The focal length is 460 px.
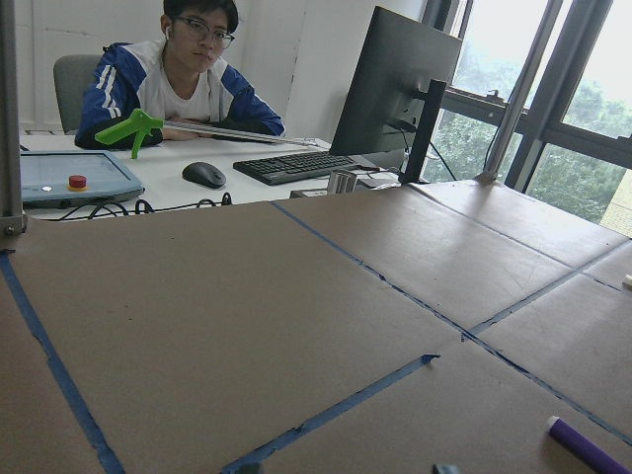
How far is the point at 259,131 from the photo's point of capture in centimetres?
152.9

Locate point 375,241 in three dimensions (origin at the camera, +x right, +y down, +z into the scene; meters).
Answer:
(0.095, 0.003, 0.740)

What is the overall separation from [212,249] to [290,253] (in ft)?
0.35

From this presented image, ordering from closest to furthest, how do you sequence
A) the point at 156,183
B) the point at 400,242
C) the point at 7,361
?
the point at 7,361
the point at 400,242
the point at 156,183

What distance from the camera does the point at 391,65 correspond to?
3.439 feet

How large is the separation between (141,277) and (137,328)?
0.292 feet

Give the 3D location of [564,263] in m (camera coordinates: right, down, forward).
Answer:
(0.455, 0.043, 0.842)

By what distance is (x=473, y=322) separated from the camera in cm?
57.4

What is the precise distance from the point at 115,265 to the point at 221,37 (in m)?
0.96

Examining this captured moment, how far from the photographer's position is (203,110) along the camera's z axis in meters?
1.46

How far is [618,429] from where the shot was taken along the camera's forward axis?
1.467 ft

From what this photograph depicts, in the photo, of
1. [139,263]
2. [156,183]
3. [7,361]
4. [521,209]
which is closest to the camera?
[7,361]

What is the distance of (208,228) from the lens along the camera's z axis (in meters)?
0.65

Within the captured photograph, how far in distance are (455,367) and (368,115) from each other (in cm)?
72.4

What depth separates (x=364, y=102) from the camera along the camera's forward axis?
102.8 cm

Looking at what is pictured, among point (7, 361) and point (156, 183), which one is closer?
point (7, 361)

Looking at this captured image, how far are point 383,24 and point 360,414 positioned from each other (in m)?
0.82

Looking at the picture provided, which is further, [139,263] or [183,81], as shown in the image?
[183,81]

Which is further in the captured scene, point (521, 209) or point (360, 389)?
point (521, 209)

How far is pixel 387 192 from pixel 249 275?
0.53 m

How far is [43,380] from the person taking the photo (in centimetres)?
35.1

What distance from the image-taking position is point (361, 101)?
1.02 meters

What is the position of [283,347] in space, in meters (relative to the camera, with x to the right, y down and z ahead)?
(-0.032, 0.106, 0.451)
